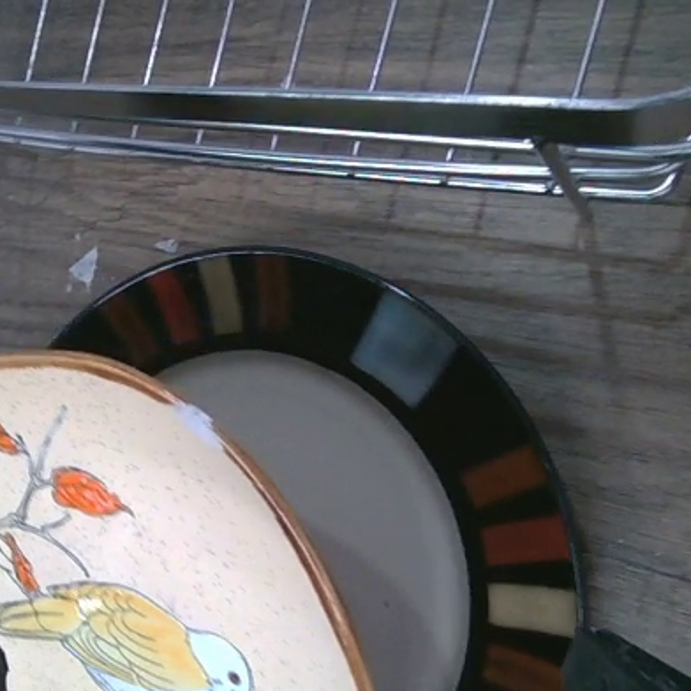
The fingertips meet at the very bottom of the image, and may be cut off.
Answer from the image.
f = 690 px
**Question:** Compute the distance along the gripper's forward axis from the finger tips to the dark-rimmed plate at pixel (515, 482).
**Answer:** 9.7 centimeters.

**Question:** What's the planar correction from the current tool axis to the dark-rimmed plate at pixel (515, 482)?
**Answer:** Right 6.5 centimeters / down 2.5 centimeters.

